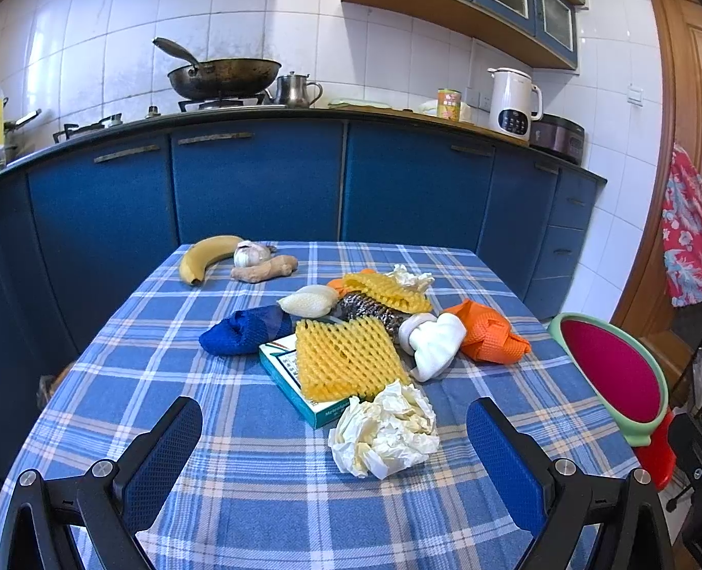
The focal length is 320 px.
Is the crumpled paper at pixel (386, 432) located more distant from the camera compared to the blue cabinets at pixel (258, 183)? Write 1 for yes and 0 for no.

0

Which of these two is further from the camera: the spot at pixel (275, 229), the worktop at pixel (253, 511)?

The spot at pixel (275, 229)

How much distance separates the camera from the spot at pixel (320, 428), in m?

0.215 m

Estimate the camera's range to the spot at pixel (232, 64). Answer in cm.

59.4 cm

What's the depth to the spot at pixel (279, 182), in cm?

65.6 cm

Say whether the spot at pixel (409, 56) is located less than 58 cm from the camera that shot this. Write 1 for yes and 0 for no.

0

